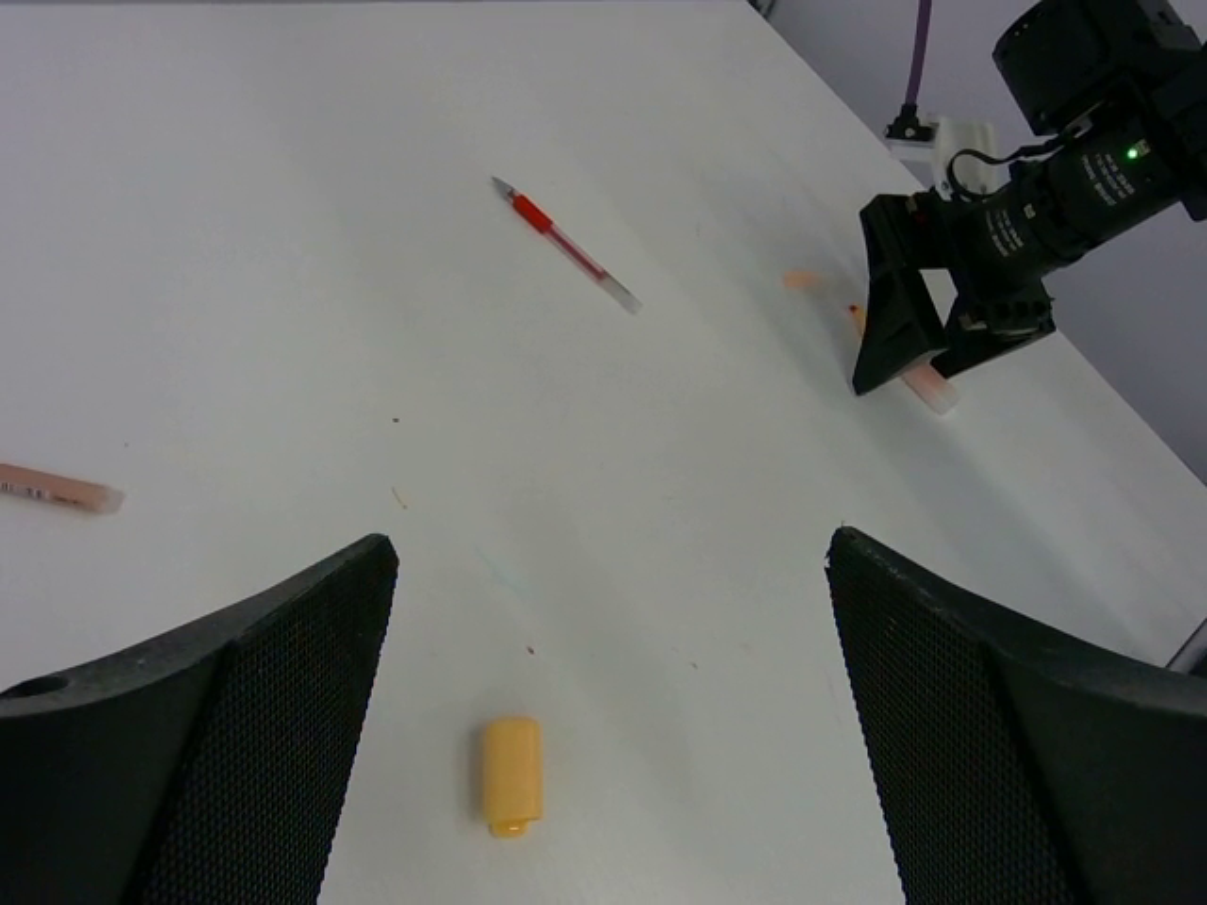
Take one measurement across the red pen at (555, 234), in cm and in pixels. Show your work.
Physical size ≈ 13.5 cm
Endpoints: (492, 178), (638, 309)
Size in pixels = √((638 - 492)² + (309 - 178)²) = 196 px
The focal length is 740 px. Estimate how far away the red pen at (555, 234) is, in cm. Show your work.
Depth = focal length × physical size / size in pixels = 740 × 13.5 / 196 = 51.0 cm
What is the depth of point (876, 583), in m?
0.125
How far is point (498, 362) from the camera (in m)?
0.421
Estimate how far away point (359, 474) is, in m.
0.359
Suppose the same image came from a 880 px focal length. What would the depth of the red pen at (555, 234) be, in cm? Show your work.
Depth = focal length × physical size / size in pixels = 880 × 13.5 / 196 = 60.6 cm
